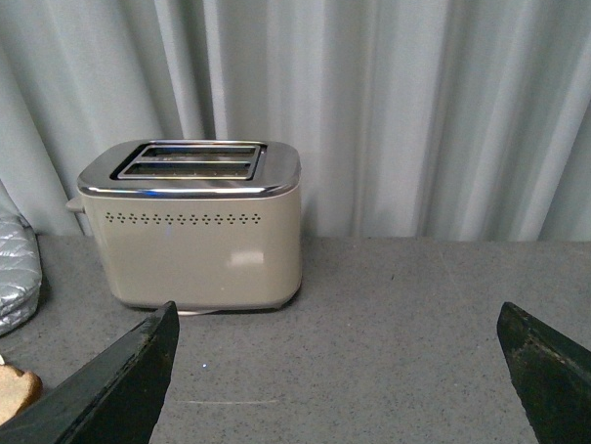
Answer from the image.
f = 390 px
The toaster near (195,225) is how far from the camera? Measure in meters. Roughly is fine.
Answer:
0.42 meters
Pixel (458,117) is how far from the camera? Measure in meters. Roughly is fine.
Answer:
0.60 meters
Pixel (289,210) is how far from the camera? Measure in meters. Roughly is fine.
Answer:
0.44 meters
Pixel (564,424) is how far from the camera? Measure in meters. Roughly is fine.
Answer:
0.08 meters
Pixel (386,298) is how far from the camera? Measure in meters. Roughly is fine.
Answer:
0.53 meters
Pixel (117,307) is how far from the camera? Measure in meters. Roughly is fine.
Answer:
0.52 meters
